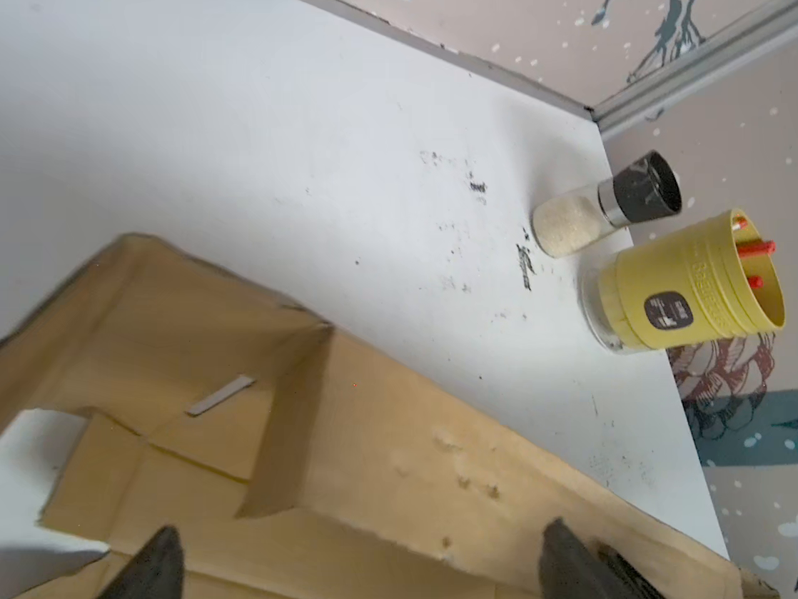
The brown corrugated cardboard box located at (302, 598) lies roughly 9in from the fingertips.
